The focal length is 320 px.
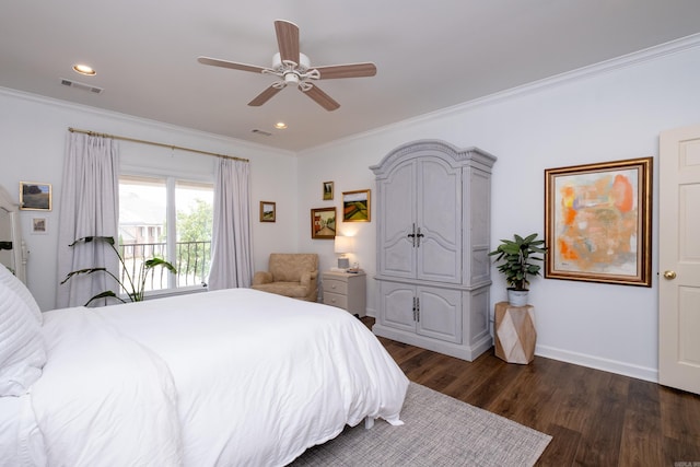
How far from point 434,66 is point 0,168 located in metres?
4.40

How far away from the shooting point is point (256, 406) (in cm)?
146

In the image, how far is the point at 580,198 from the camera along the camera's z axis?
9.66 ft

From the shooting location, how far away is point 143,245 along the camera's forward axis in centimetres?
416

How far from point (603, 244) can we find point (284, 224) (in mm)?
4410

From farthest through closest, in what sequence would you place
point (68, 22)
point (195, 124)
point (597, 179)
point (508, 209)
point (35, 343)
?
point (195, 124) → point (508, 209) → point (597, 179) → point (68, 22) → point (35, 343)

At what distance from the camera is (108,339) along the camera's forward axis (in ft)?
4.94

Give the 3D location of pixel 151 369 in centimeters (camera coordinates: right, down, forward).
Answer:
(-78, 53, 125)

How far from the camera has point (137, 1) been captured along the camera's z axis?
201cm

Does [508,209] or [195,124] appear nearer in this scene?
[508,209]

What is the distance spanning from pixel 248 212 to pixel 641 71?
479cm

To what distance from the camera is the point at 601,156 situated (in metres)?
2.87

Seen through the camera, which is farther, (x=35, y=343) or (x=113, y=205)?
(x=113, y=205)

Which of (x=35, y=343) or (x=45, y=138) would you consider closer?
(x=35, y=343)

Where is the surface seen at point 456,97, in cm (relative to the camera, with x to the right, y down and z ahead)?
(118, -150, 349)

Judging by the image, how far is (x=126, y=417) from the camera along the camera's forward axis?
3.63 ft

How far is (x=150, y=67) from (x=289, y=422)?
10.1ft

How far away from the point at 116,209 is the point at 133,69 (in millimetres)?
1783

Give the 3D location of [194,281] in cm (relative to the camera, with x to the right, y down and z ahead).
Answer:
(-227, 70, 461)

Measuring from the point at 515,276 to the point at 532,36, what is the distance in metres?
2.05

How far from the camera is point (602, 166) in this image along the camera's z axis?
283cm

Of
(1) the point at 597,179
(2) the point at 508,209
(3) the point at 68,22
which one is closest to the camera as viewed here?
(3) the point at 68,22

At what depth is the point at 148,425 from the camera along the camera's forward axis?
44.0 inches
